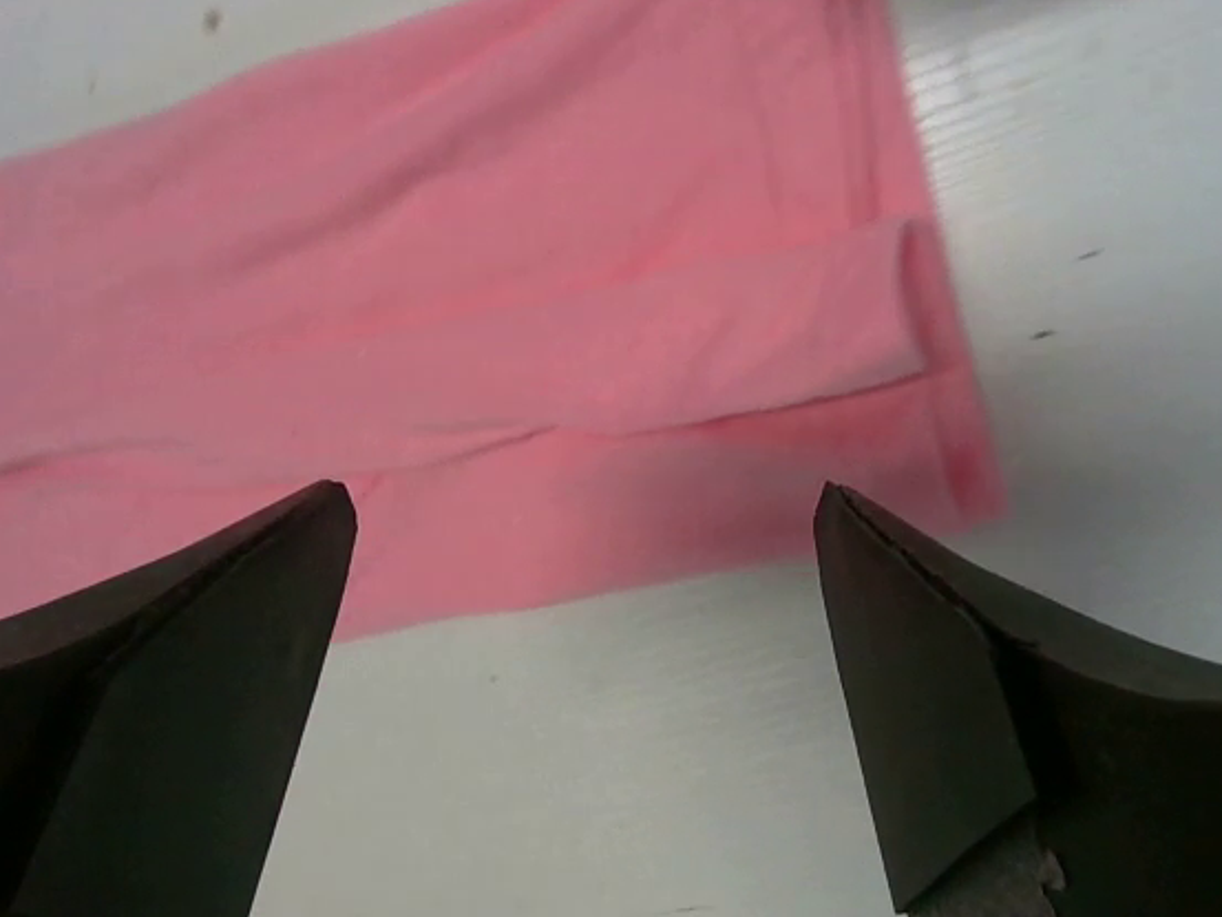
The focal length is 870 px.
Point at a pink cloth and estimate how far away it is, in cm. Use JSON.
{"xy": [557, 261], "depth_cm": 25.1}
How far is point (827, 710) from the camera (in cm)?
25.0
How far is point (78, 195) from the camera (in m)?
0.303
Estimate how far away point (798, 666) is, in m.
0.250
